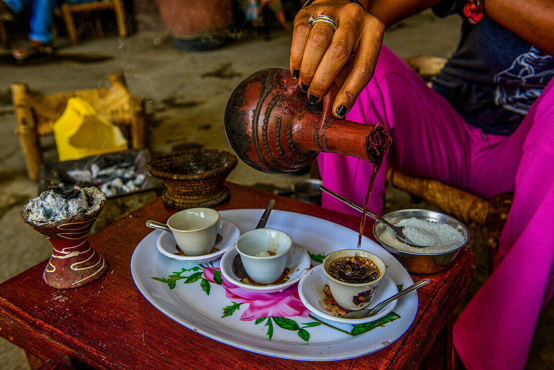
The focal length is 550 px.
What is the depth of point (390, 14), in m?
0.955
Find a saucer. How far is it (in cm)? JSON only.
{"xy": [318, 296], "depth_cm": 68.2}
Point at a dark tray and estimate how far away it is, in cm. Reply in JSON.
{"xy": [86, 163], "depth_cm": 128.9}
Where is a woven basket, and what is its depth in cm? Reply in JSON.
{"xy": [193, 177], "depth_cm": 85.8}
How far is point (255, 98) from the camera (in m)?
0.673
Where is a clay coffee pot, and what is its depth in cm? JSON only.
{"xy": [293, 126], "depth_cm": 67.0}
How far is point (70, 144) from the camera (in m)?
1.510
